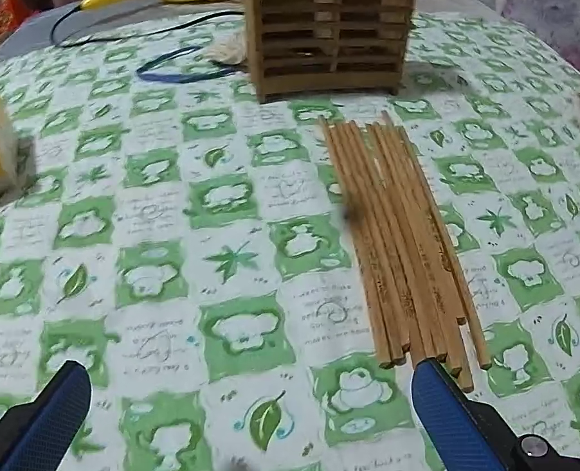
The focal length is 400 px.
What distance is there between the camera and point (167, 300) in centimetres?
20.8

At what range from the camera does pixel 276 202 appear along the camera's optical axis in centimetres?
25.8

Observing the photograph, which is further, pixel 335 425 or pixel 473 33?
pixel 473 33

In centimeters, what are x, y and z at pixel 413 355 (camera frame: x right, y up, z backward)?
(6.4, -6.0, -19.0)

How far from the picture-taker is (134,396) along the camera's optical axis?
6.69 inches

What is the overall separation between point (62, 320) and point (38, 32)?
65.0 cm

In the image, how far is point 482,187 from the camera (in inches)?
10.96

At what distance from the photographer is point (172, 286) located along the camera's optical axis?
213 mm

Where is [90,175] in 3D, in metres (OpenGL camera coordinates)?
(-0.151, 0.048, -0.273)

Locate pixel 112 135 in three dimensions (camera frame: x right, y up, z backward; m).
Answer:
(-0.149, 0.087, -0.305)

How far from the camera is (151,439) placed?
0.16m

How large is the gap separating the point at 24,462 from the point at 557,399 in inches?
9.43

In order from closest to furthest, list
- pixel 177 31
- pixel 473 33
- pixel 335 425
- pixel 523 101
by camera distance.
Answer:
pixel 335 425 < pixel 523 101 < pixel 177 31 < pixel 473 33

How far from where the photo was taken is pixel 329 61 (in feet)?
1.07

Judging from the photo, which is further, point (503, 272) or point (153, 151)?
point (153, 151)

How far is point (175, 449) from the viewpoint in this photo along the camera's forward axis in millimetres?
155

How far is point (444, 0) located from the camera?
656mm

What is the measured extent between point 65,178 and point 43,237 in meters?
0.06

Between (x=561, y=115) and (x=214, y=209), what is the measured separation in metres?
0.41

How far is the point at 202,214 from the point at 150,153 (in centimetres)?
8.4

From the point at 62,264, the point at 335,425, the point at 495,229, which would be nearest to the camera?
the point at 335,425

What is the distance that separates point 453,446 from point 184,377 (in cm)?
13.4

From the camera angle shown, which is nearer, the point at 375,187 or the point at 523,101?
the point at 375,187
